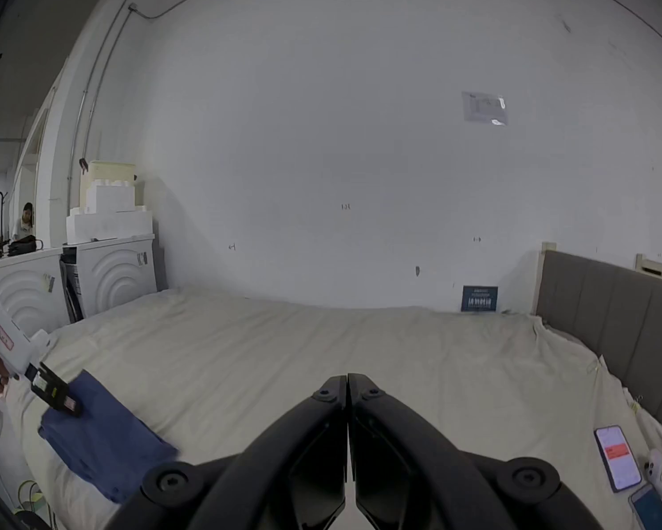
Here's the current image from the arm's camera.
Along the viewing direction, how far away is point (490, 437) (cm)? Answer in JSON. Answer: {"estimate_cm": 33.0}
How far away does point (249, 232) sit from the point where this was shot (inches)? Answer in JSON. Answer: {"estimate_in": 50.7}
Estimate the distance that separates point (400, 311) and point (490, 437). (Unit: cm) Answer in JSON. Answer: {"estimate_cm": 73.4}
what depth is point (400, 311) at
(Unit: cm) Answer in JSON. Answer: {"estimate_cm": 105.5}
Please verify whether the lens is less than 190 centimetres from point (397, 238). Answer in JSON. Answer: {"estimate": true}
